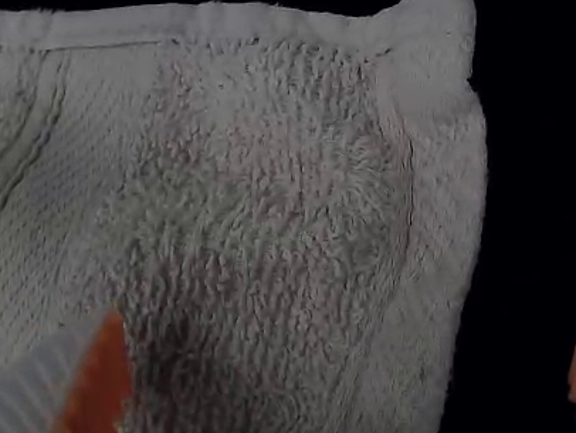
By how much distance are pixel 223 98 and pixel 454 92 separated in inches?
1.61

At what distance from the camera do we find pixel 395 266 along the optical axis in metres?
0.123

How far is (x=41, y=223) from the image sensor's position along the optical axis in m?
0.136

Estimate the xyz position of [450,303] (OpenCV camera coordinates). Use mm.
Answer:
(25, 13, 118)

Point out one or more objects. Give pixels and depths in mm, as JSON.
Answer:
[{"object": "towel", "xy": [243, 213], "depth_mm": 130}]

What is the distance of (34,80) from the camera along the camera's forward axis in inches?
5.90

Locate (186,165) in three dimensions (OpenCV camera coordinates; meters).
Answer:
(-0.018, -0.009, 0.135)

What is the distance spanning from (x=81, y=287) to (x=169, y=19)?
0.053m

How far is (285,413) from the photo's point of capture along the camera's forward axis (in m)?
0.120

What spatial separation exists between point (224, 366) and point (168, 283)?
0.65 inches

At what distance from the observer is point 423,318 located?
0.390 ft

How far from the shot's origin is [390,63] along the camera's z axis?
13.2 cm

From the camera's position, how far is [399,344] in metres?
0.119

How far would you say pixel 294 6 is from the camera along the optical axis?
0.141 meters

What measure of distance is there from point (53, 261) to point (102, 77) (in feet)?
0.123
